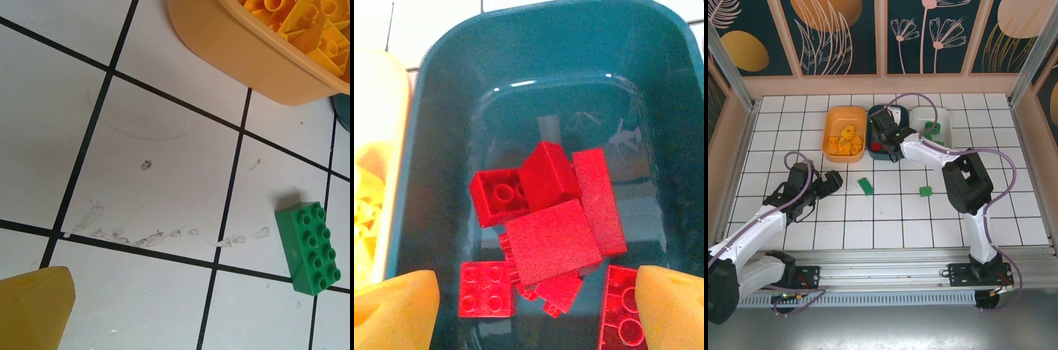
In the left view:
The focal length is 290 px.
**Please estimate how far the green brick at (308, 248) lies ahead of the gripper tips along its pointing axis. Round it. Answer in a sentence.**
The green brick at (308, 248) lies ahead of the gripper tips, along the gripper axis, by 10 centimeters.

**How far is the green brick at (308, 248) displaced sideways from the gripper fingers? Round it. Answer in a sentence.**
The side-to-side move that centers the gripper on the green brick at (308, 248) is 7 centimeters right.

